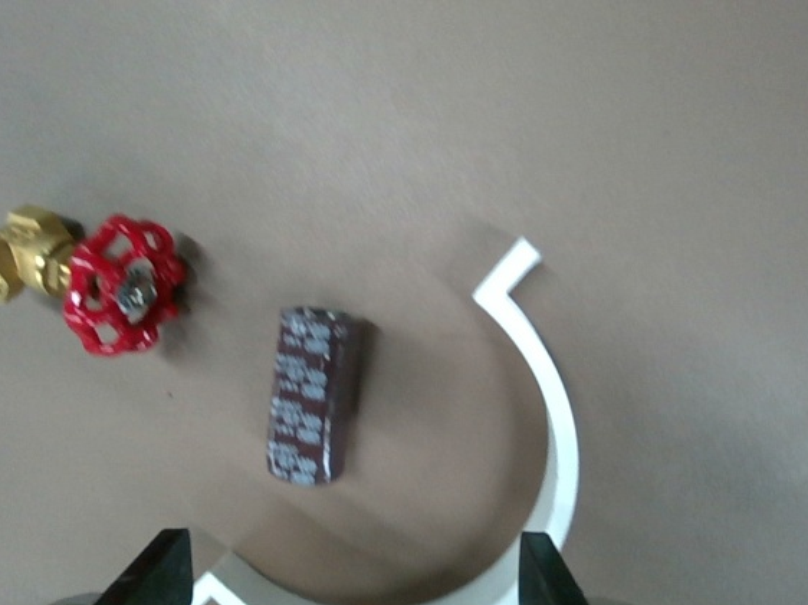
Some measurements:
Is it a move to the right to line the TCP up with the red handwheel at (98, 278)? No.
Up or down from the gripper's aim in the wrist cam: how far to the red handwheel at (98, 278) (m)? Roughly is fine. 0.08 meters up.
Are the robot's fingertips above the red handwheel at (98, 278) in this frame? No.
